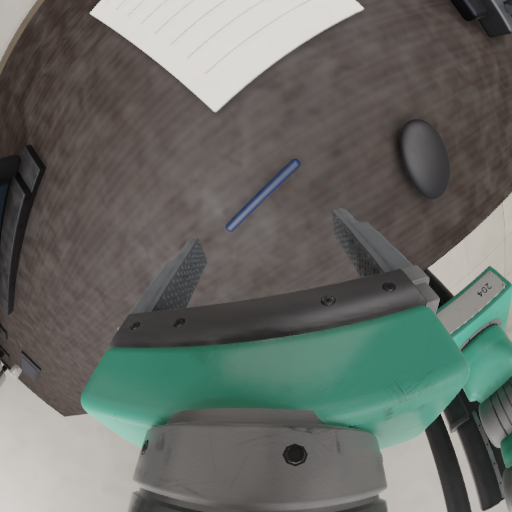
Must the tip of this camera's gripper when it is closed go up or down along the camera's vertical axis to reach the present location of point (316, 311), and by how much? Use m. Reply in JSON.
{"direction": "down", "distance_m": 0.032}

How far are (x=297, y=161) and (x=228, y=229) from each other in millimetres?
133

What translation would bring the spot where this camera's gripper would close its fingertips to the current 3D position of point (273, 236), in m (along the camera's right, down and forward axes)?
(0.017, -0.013, 0.151)

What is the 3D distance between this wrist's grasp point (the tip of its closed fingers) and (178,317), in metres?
0.120

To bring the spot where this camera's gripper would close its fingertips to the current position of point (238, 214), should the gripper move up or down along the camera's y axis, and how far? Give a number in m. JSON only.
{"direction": "up", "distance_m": 0.042}

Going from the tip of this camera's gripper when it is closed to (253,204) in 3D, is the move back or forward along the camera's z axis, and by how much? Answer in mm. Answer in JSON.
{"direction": "forward", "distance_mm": 117}

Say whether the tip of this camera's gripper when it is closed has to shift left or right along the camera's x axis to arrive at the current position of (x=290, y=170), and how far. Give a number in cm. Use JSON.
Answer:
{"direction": "right", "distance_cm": 3.6}

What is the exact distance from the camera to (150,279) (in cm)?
38.4

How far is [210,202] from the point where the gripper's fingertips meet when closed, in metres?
0.162

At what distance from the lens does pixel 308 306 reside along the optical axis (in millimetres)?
67

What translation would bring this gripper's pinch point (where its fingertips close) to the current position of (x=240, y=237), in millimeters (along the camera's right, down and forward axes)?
(-32, -12, 154)

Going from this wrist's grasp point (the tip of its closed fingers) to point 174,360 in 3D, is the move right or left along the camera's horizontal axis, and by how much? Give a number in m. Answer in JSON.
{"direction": "left", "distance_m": 0.032}

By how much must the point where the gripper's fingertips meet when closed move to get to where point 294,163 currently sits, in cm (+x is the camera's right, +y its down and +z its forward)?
(4.1, -10.3, 8.9)

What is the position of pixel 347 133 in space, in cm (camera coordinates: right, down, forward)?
(12.3, -16.5, 26.0)

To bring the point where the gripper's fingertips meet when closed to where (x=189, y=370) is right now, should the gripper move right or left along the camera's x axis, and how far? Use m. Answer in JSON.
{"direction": "left", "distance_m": 0.026}

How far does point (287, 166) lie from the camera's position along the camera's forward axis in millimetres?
277

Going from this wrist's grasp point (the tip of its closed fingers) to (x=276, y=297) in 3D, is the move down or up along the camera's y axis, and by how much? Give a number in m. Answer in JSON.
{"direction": "down", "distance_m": 0.029}

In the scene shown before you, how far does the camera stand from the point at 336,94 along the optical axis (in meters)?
0.236
